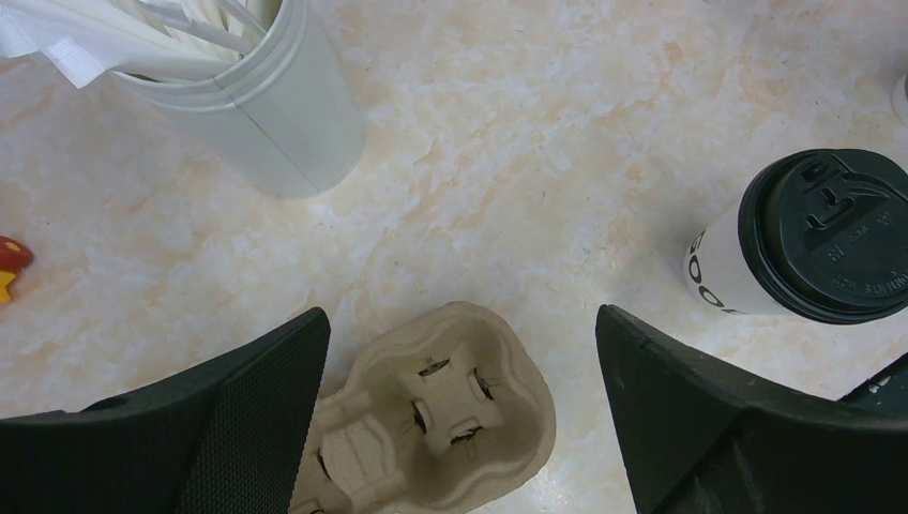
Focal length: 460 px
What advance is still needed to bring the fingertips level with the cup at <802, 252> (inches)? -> Approximately 2.4 inches
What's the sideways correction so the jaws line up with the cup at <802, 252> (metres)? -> 0.162 metres right
